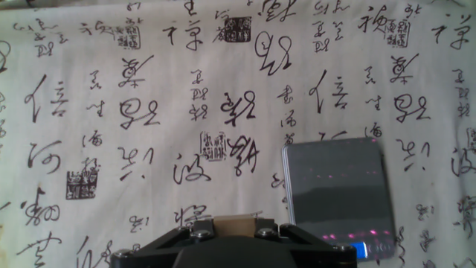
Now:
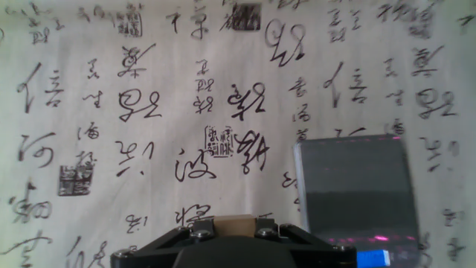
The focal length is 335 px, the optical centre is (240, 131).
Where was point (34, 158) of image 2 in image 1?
[42, 165]
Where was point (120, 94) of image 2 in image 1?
[121, 104]
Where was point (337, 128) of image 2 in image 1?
[321, 132]
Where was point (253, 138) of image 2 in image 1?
[244, 142]
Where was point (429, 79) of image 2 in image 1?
[405, 85]
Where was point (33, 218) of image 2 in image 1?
[44, 220]
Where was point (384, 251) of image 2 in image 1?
[363, 244]
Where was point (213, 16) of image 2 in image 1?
[206, 28]
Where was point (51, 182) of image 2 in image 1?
[59, 186]
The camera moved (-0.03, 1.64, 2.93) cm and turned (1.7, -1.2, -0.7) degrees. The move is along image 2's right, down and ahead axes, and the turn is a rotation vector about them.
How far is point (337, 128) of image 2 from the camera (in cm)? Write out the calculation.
Match in image 1: (321, 132)
Lens distortion: small
Without the rotation = (321, 132) rotated by (-1.7, 1.2, 0.7) degrees = (328, 143)
Parallax in y = 143 − 128 = 15 px
Pixels from centre = 143 − 131 = 12 px
Depth = (focal length × move down − pixels from centre × move ahead) / parallax = (335 × 1.64 − 12 × 2.93) / 15 = (549.4 − 35.16) / 15 = 514.24 / 15 = 34.3 cm
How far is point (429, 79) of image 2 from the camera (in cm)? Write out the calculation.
Match in image 1: (405, 85)
Lens distortion: small
Without the rotation = (405, 85) rotated by (-1.7, 1.2, 0.7) degrees = (414, 97)
Parallax in y = 97 − 79 = 18 px
Pixels from centre = 97 − 131 = -34 px
Depth = (focal length × move down − pixels from centre × move ahead) / parallax = (335 × 1.64 − (-34) × 2.93) / 18 = (549.4 − (-99.62)) / 18 = 649.02 / 18 = 36.1 cm
